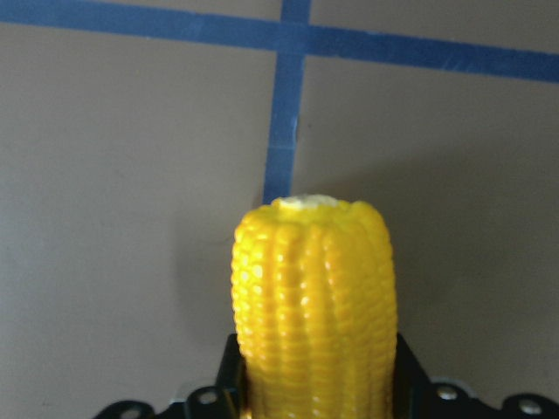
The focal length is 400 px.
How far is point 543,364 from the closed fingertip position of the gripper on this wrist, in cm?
9.5

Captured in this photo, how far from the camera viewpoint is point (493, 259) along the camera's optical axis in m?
0.155

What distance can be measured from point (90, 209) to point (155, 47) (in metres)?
0.063

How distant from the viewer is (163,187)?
5.81 inches

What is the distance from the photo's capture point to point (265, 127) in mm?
144

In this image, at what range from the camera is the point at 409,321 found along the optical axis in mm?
159

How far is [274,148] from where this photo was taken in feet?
0.478

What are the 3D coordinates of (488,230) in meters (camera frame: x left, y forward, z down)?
(-0.078, 0.153, 0.008)

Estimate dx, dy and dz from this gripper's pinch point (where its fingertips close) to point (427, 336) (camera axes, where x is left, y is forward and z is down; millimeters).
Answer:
(-46, 0, -8)

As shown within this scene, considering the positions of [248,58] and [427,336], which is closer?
[248,58]

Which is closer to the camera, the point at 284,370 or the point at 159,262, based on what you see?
the point at 284,370

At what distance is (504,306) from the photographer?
0.159 meters

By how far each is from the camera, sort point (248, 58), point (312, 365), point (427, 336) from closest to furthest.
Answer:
1. point (312, 365)
2. point (248, 58)
3. point (427, 336)

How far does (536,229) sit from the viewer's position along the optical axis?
153mm

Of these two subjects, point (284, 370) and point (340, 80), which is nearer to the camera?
point (284, 370)

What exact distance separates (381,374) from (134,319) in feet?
0.310

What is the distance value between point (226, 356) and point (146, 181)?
68 mm

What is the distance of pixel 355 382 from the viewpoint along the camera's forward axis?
0.114 metres

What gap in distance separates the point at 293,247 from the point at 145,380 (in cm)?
9.7

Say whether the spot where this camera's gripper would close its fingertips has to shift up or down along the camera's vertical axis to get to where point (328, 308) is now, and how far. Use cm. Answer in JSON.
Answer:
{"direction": "up", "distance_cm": 3.1}

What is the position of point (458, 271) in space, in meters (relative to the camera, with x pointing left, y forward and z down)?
(-0.068, 0.156, 0.024)

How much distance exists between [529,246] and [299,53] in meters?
0.113

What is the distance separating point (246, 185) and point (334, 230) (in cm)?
4.7

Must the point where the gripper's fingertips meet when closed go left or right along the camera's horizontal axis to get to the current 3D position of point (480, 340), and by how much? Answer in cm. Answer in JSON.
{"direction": "right", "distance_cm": 6.7}

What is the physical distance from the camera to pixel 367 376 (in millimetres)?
117

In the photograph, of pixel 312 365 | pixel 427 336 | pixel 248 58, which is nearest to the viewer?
pixel 312 365

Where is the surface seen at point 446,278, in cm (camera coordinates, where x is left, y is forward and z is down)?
(-6.3, 15.6, 2.7)
